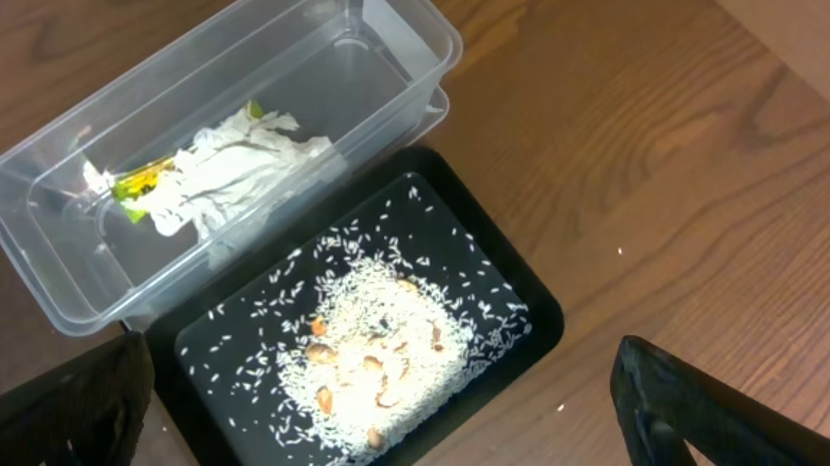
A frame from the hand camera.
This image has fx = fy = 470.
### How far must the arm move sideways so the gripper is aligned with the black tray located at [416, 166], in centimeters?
right: 3.3

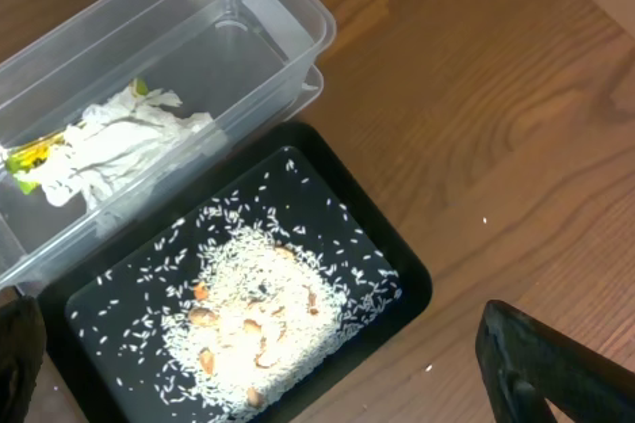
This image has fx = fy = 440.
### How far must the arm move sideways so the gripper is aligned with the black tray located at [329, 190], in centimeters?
right: 6.6

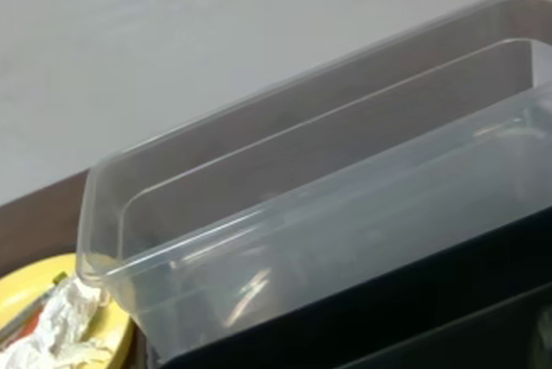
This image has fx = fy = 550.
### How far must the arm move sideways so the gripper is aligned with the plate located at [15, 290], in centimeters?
left: 19.2

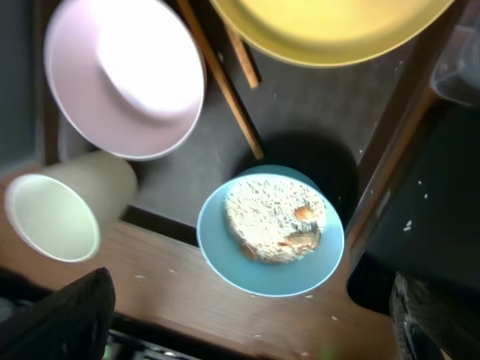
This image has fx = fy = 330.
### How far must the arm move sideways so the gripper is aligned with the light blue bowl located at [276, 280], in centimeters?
right: 2.5

